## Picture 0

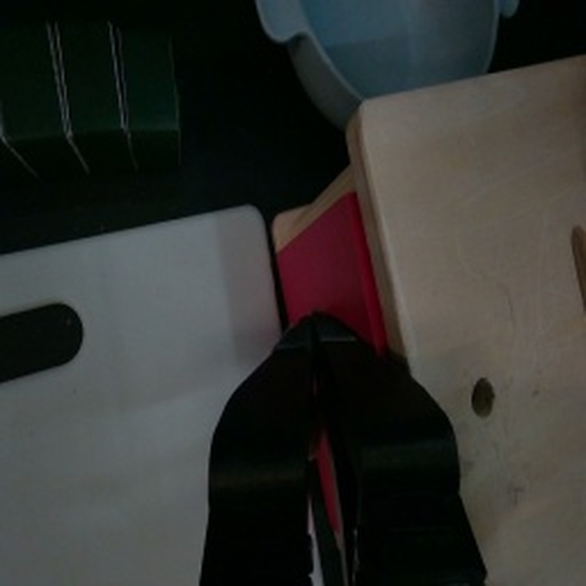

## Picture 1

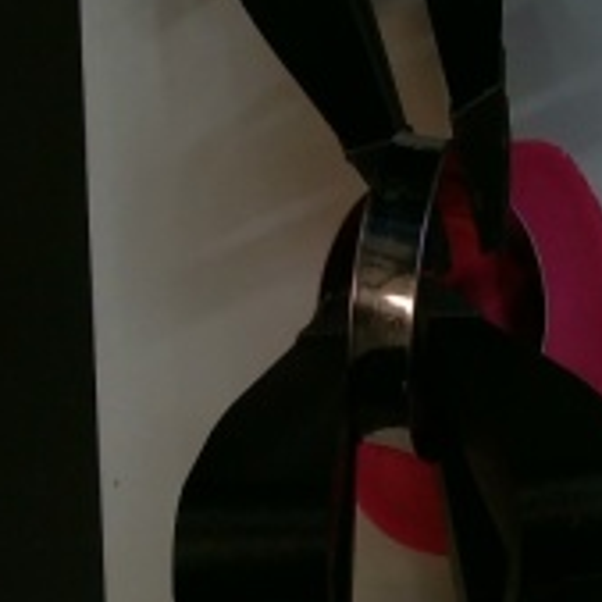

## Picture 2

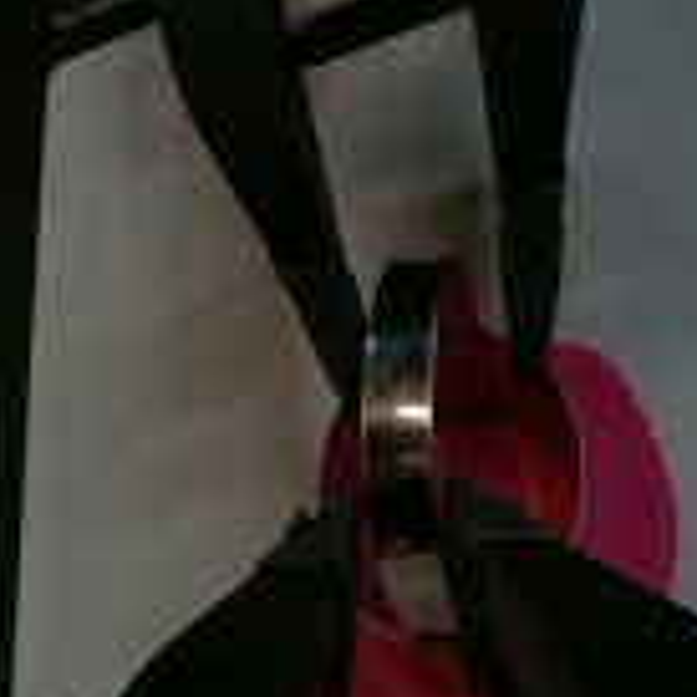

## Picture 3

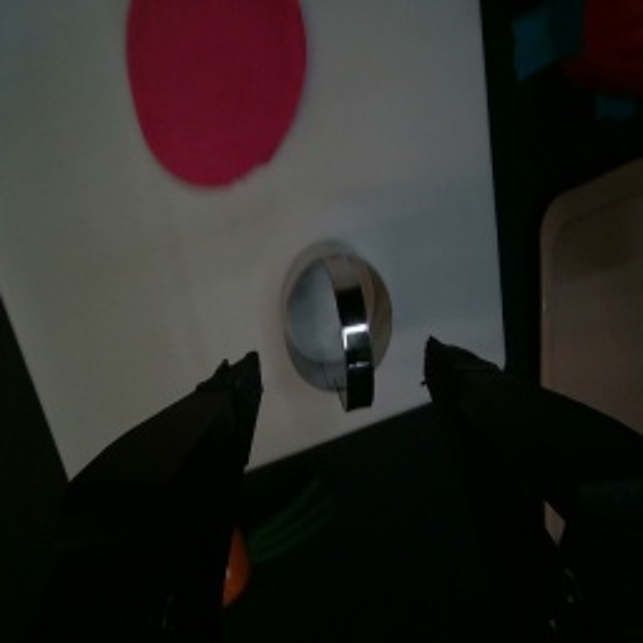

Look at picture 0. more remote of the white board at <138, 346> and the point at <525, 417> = white board at <138, 346>
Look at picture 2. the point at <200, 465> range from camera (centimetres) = 23
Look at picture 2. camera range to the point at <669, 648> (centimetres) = 8
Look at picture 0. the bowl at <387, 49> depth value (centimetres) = 26
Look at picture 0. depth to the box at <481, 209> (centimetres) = 11
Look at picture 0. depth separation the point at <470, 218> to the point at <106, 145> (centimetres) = 7
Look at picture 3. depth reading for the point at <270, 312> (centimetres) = 23
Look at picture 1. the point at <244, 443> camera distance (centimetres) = 8
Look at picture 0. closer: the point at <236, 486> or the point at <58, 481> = point at <236, 486>
